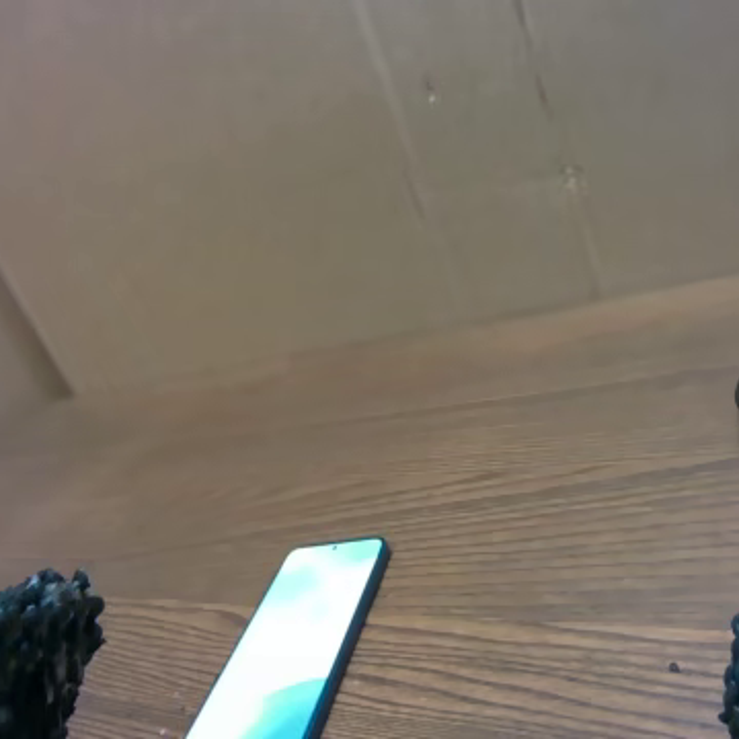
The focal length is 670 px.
* **tool tip to the phone along axis:** 17.4 centimetres
* **fingertip centering move for the phone:** left: 7.6 centimetres, down: 22.1 centimetres
